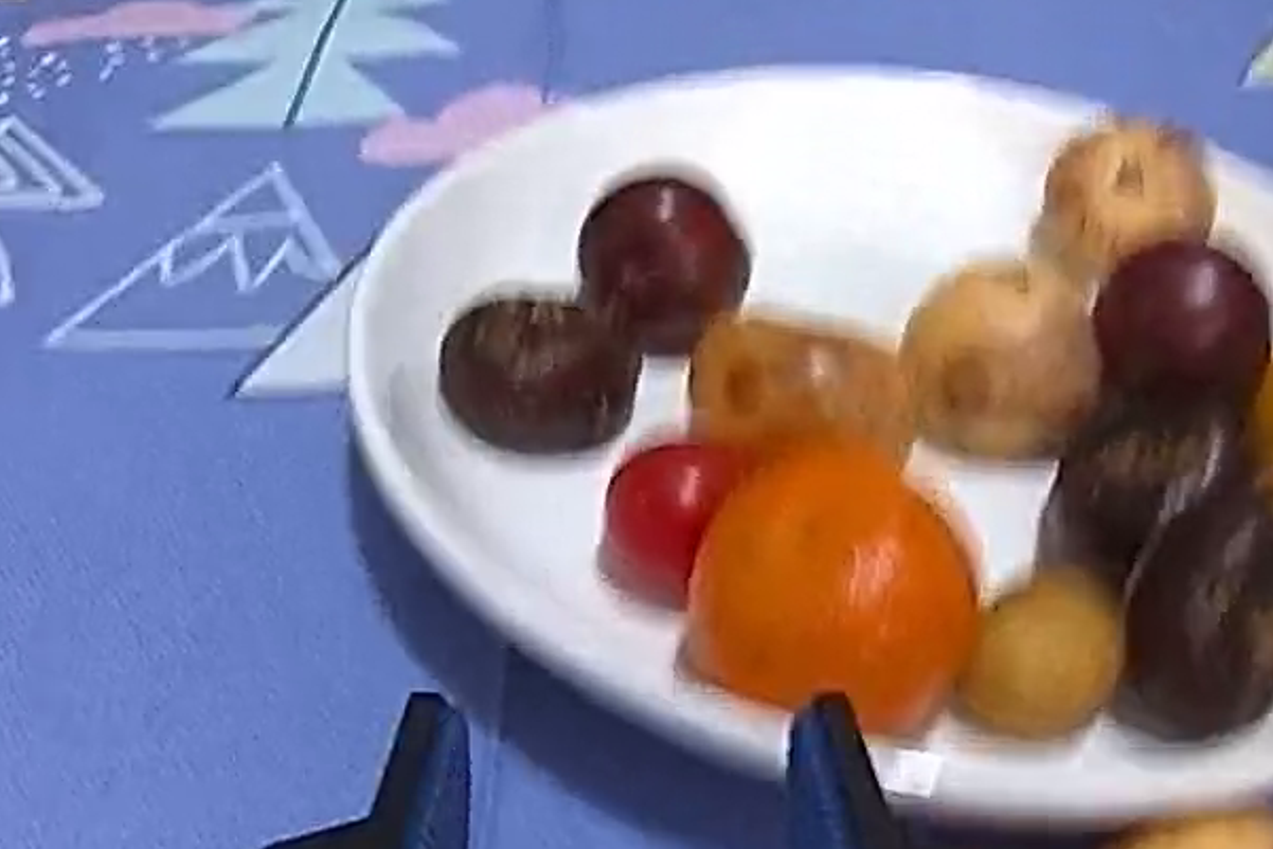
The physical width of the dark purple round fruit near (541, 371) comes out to 4.1 cm.
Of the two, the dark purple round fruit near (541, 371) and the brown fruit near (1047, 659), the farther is the dark purple round fruit.
